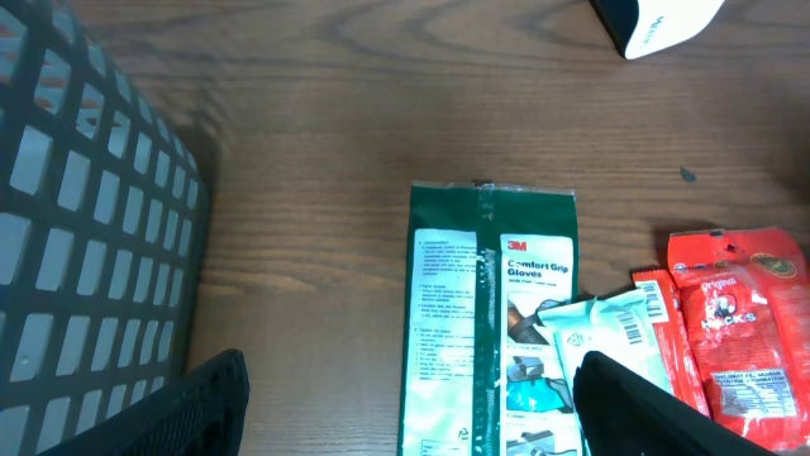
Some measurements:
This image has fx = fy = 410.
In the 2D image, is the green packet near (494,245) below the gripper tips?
no

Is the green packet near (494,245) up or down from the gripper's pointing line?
down

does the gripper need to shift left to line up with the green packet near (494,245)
no

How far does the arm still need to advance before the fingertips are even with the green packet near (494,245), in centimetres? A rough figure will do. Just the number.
22

